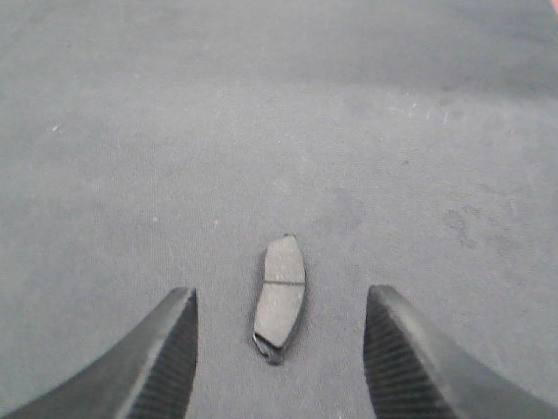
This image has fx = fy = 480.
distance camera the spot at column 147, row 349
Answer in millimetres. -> 87
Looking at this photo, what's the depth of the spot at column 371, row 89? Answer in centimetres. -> 57.9
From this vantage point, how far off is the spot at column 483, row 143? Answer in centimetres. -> 51.4
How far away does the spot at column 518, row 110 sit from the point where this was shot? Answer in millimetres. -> 554
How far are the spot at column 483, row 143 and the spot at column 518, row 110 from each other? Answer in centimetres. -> 8.1
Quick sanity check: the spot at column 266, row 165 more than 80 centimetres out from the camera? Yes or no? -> no
